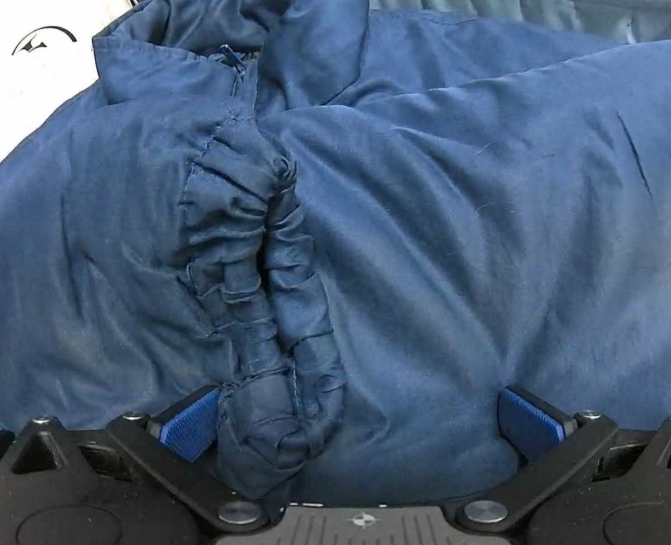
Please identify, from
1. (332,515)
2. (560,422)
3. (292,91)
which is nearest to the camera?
(332,515)

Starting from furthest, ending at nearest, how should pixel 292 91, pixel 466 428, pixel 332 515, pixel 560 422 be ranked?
pixel 292 91 > pixel 466 428 > pixel 560 422 > pixel 332 515

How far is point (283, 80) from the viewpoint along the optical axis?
0.545 ft

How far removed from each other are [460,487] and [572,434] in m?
0.045

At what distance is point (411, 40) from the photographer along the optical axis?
0.165 m

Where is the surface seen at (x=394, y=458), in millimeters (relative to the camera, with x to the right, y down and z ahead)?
(17, 53, 110)

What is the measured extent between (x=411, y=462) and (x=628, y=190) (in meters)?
0.105

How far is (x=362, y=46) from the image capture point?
163mm

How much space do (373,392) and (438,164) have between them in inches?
2.79

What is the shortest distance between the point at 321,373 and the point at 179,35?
0.216m

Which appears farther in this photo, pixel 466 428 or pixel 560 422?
pixel 466 428

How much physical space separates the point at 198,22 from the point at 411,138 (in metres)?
0.173

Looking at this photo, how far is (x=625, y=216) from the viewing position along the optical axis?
0.100 metres

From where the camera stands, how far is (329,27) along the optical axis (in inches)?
6.29

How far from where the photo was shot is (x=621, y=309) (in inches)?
3.86

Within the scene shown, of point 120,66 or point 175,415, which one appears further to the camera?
point 120,66

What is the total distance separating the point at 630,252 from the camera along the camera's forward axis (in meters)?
0.099

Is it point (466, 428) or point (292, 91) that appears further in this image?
point (292, 91)

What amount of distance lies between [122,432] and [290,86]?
0.473 ft

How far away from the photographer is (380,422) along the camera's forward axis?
0.372ft

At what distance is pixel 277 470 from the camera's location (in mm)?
112

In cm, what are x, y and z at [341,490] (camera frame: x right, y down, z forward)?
(0.1, 6.5, 11.2)

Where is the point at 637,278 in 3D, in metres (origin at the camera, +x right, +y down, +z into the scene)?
(0.088, 0.000, 0.098)
